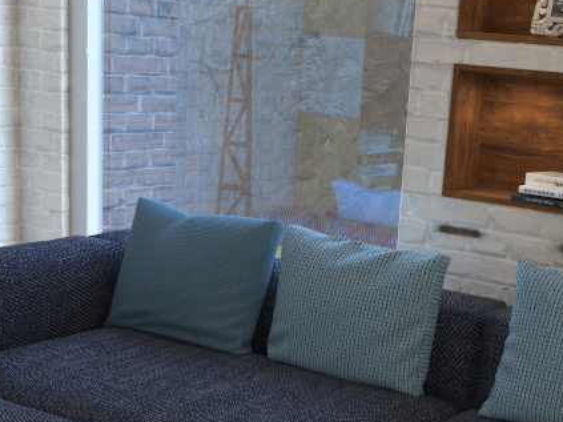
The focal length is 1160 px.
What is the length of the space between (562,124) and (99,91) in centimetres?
190

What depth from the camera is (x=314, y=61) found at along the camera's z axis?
3938 millimetres

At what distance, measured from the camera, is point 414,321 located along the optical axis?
3030mm

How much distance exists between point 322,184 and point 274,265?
0.55m

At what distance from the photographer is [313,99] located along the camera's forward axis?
3.95 meters

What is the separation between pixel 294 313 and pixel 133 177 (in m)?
1.43

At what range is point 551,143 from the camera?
3356 mm

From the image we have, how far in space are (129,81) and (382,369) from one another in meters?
1.83

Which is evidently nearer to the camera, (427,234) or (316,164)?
(427,234)

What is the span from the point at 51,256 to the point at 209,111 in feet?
3.14

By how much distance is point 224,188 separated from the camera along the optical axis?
13.8 feet

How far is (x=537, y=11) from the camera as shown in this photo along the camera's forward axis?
10.6 ft

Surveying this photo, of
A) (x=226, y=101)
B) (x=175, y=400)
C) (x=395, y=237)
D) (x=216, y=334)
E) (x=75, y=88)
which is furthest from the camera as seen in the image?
(x=75, y=88)

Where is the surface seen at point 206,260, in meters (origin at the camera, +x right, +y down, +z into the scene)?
(-0.21, 0.15, 3.40)

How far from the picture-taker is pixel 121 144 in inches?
176

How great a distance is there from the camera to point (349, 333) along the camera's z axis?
3.09 m

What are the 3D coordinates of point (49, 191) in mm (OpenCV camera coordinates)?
(-876, -64, 4589)

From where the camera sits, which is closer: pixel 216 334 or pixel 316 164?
pixel 216 334

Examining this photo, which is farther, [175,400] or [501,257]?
[501,257]

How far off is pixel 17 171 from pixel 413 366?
2.21 meters

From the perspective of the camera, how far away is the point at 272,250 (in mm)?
3389

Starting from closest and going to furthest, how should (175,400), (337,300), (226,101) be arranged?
(175,400) → (337,300) → (226,101)

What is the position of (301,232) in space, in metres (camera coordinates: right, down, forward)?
(0.06, 0.06, 3.31)
